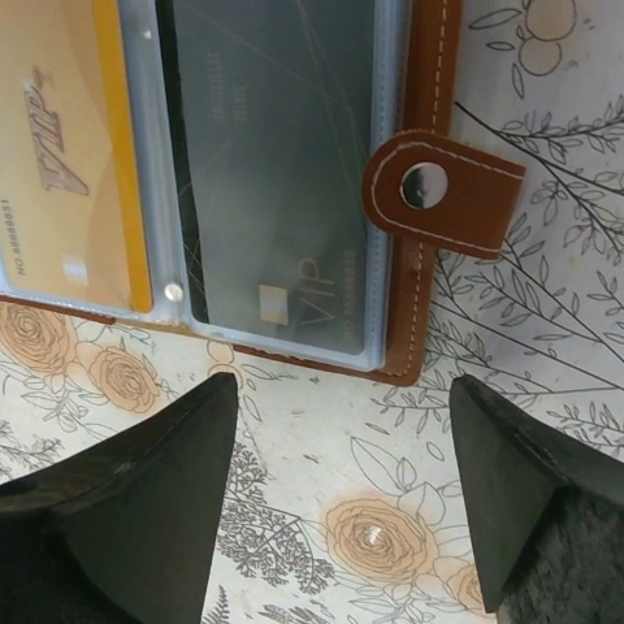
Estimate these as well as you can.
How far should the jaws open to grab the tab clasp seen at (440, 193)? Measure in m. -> 0.020 metres
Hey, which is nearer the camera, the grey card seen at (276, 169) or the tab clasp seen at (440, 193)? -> the tab clasp
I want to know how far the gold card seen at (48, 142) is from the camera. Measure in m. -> 0.154 metres
